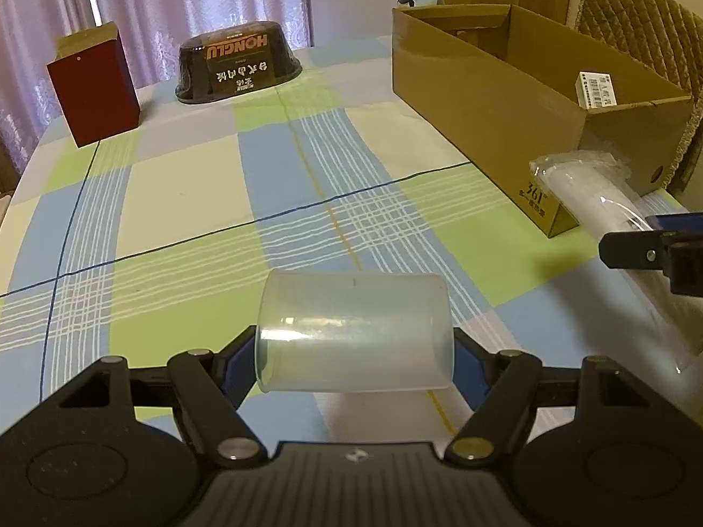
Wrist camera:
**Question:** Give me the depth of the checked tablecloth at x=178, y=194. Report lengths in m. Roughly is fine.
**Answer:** 0.40 m

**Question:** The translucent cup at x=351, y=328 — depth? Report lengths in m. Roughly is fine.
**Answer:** 0.14 m

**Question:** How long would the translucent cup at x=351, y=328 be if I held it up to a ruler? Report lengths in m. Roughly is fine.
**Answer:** 0.07 m

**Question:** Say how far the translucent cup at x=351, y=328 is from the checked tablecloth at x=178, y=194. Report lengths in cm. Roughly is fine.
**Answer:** 34 cm

